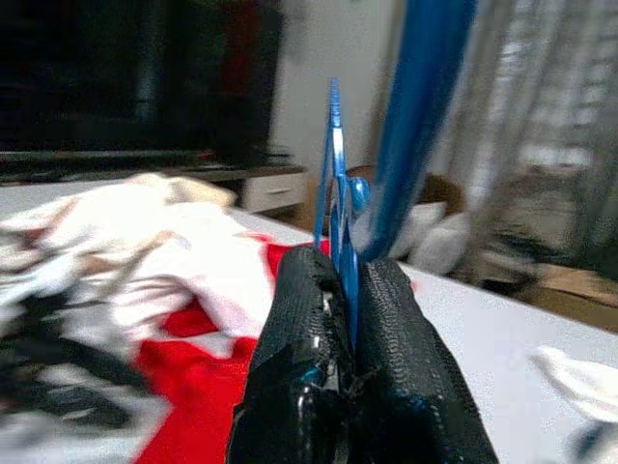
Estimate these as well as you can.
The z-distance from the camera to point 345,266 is 0.081 m.
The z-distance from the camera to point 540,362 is 0.488 m.
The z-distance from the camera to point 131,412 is 0.299 m.
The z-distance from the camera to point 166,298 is 0.437 m.
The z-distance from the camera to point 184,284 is 0.436 m.
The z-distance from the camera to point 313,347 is 0.058 m.
